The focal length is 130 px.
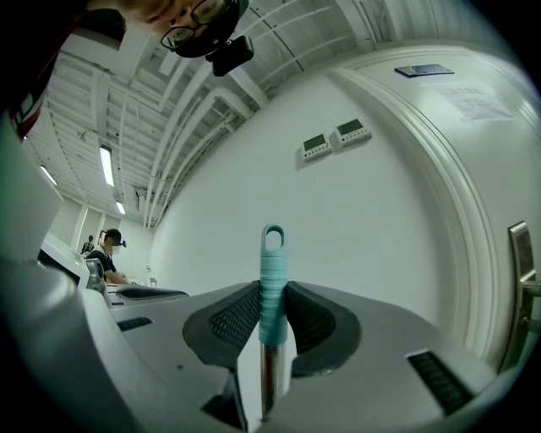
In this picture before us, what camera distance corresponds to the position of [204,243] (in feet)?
1.973

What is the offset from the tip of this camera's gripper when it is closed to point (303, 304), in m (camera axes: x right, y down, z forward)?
(0.030, 0.009, -0.029)

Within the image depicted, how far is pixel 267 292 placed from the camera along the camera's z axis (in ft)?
0.324

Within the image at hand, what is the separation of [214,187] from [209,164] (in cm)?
50.4

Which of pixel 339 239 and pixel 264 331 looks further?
pixel 339 239

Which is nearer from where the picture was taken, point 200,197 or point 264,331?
point 264,331

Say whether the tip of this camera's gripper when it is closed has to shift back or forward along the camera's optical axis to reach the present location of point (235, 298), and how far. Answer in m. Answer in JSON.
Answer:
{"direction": "back", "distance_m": 0.035}

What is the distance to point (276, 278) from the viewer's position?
10.0cm

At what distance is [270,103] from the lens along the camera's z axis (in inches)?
29.60

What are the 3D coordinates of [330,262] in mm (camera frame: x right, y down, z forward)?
(118, 93, 236)

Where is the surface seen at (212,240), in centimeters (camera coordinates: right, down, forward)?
(-27.5, 11.2, 56.0)

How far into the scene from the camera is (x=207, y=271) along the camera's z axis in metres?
0.512

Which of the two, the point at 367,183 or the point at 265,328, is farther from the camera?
the point at 367,183

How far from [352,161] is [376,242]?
0.199 m

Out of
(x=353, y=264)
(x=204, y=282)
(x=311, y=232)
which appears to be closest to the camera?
(x=353, y=264)

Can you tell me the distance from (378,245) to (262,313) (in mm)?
226

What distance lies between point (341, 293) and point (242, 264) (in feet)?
1.180

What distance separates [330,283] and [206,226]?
2.110 ft

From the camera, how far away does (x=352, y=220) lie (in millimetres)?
235

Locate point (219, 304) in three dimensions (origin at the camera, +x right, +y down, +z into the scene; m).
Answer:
(-0.030, 0.050, 0.062)

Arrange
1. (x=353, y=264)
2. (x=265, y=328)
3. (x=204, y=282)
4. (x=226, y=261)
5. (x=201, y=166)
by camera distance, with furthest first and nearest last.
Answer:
(x=201, y=166), (x=204, y=282), (x=226, y=261), (x=353, y=264), (x=265, y=328)

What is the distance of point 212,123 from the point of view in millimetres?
1094

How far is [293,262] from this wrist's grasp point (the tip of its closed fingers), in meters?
0.195

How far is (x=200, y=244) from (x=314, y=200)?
62.1 cm

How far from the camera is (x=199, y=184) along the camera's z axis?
1040 mm

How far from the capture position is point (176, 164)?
1.645 metres

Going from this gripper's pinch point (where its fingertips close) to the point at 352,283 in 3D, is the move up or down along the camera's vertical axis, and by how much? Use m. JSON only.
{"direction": "down", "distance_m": 0.071}
